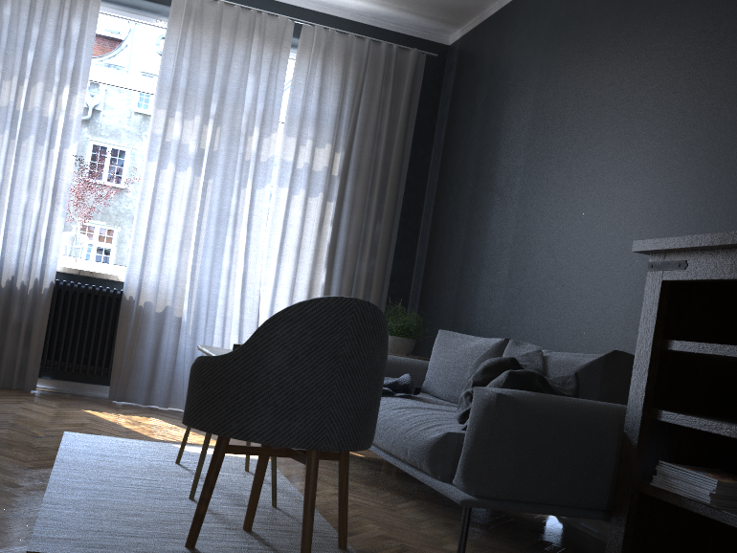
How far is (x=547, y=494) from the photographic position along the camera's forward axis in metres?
2.87

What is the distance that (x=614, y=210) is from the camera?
3964mm

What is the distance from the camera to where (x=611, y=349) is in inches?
149

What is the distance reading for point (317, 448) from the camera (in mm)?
2445

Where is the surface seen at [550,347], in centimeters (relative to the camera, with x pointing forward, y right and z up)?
(429, 92, -36)

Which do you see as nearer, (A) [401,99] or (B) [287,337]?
(B) [287,337]

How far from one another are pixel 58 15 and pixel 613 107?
3.54m

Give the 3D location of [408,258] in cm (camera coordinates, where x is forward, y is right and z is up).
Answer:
(637, 30, 13)

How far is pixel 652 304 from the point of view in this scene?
286 centimetres

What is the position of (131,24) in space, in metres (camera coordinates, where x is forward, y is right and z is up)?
(6.02, -1.67, 1.77)

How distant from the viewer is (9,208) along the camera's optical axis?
211 inches

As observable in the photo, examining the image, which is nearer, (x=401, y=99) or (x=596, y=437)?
(x=596, y=437)

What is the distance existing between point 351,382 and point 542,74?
3.02m

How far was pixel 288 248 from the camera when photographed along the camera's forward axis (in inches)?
232

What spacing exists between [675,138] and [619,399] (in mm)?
1153

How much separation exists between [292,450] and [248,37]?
394 centimetres

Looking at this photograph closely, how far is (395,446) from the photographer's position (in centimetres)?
339

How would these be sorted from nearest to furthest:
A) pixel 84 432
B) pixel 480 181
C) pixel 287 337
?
pixel 287 337 → pixel 84 432 → pixel 480 181

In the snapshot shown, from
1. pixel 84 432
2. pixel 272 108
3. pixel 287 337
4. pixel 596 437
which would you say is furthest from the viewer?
pixel 272 108

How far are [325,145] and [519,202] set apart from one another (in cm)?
168

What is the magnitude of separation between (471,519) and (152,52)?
4.12 metres

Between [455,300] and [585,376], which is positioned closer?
[585,376]

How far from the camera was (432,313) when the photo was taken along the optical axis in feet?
19.4
